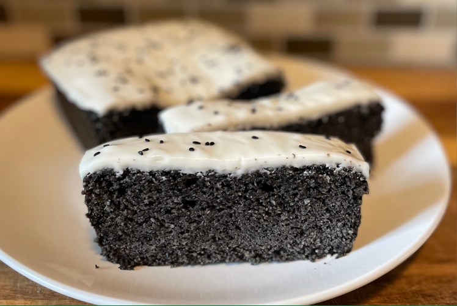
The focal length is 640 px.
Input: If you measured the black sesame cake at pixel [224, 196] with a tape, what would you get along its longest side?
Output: 111 millimetres
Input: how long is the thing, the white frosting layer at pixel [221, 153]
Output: 106 millimetres
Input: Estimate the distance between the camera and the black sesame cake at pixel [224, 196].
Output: 251 millimetres
